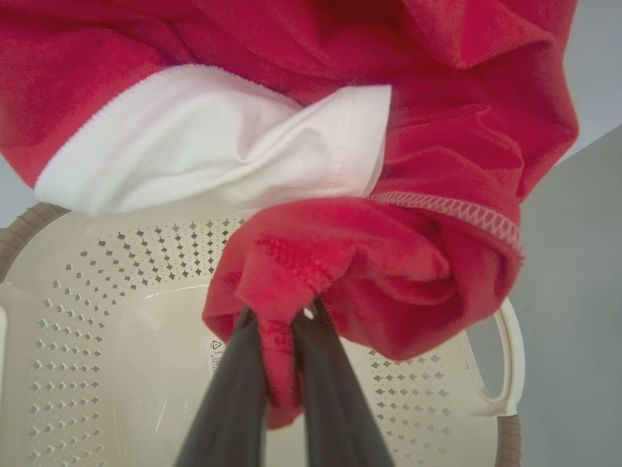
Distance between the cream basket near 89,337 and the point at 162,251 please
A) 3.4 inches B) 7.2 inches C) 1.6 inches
A)
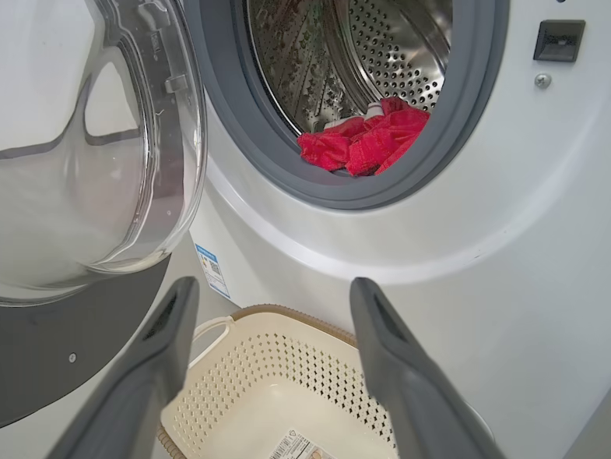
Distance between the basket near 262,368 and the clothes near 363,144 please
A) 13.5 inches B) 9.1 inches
A)
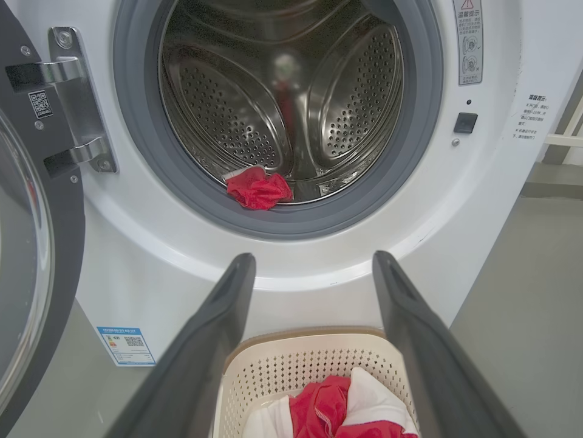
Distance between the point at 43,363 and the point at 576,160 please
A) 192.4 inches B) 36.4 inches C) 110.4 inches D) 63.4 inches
D)
